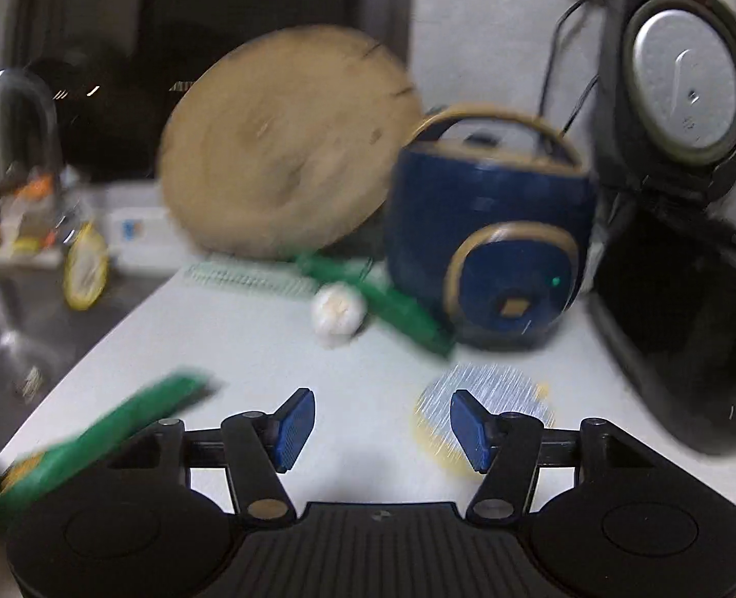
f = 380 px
From the camera, how far is the black open-lidded appliance at pixel x=694, y=318 (mm)?
Answer:
225 millimetres.
What is the distance between the camera and the blue pot (mm)?
Answer:
282 millimetres.
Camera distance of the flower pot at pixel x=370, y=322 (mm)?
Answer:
I don't see any flower pot in this image.
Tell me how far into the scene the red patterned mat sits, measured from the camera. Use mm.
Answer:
I don't see a red patterned mat.
